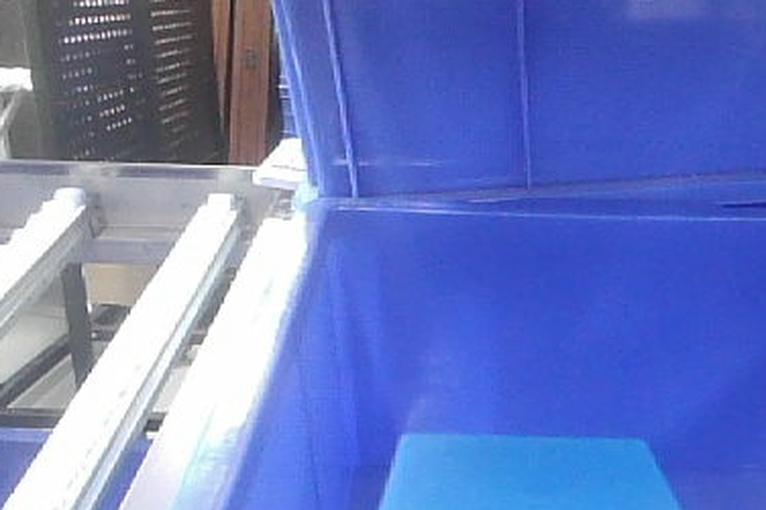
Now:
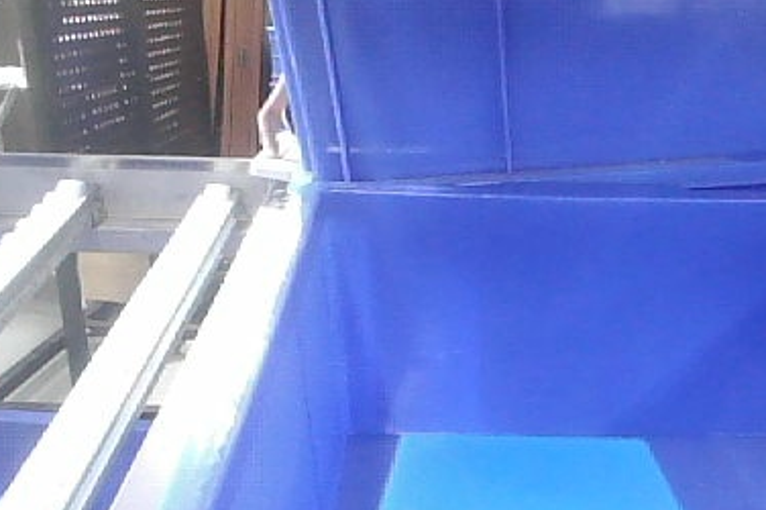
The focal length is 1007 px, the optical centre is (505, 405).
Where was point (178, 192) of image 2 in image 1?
[180, 201]
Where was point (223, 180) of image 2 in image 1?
[227, 189]
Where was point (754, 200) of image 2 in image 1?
out of view
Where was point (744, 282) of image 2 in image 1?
out of view
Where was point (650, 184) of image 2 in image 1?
[680, 201]
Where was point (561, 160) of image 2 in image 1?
[584, 174]
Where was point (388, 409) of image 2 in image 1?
[397, 438]
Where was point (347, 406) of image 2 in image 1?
[354, 436]
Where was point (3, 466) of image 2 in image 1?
out of view
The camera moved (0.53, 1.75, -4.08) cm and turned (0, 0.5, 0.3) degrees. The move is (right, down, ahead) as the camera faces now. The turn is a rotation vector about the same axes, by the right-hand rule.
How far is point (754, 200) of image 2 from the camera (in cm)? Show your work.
Match in image 1: out of view, so can't triangulate
Depth by eye ≈ 60.1 cm
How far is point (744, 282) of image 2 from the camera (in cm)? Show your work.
Match in image 1: out of view, so can't triangulate
Depth by eye ≈ 62.3 cm
